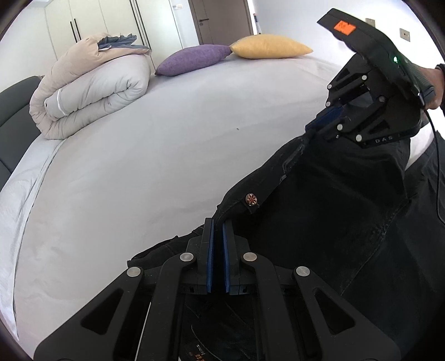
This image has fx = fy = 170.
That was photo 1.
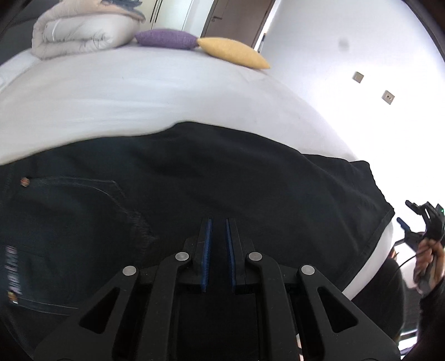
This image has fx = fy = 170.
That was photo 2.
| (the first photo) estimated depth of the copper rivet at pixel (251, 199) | 13.3 cm |
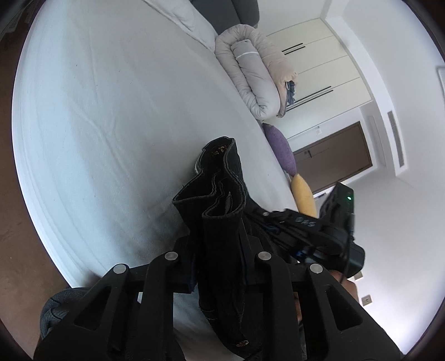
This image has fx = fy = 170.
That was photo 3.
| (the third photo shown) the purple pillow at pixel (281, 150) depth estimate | 114.0 cm |
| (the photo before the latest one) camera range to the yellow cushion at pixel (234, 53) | 73.6 cm |
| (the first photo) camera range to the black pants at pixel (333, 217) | 16.4 cm |
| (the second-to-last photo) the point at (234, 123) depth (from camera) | 26.6 cm |
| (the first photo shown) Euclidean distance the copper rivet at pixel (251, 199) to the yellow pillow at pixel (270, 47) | 86.0 cm |
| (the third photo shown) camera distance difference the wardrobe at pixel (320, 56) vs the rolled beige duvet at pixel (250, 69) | 90.4 cm |
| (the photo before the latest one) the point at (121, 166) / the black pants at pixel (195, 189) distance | 7.3 cm |
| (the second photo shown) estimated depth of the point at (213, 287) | 10.0 cm |
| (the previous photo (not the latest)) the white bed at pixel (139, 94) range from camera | 25.4 cm |
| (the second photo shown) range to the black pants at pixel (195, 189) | 15.0 cm |
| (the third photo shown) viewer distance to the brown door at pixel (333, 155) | 271.1 cm |
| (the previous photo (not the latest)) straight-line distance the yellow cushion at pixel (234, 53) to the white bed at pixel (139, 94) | 75.2 cm |
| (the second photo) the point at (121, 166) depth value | 14.0 cm |
